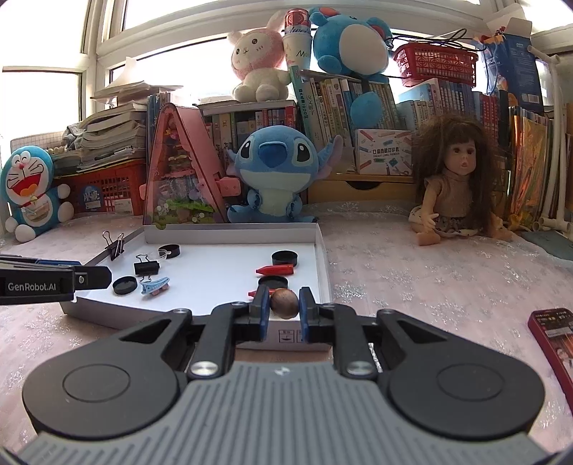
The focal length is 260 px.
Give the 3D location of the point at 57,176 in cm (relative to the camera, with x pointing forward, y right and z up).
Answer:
(53.8, -63.0, 14.2)

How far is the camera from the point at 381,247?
394mm

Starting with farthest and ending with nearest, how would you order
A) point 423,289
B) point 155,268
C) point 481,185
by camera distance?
point 481,185 → point 155,268 → point 423,289

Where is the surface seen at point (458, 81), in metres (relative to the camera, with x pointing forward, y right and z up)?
(0.469, 0.423, 0.353)

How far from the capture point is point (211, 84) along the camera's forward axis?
2.239ft

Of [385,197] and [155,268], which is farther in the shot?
[385,197]

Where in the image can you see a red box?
(555, 340)

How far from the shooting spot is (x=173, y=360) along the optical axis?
0.212 ft

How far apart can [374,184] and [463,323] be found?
0.373m

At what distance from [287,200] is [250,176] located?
77 millimetres

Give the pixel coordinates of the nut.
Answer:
(284, 303)

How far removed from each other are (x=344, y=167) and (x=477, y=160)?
0.913 ft

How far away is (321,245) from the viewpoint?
346 millimetres

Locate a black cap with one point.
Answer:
(273,282)

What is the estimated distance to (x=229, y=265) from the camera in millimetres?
352

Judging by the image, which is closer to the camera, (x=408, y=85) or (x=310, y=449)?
(x=310, y=449)

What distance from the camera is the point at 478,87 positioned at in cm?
47.8

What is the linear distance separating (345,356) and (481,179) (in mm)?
487

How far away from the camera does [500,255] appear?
1.074 feet

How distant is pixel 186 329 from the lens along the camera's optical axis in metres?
0.078
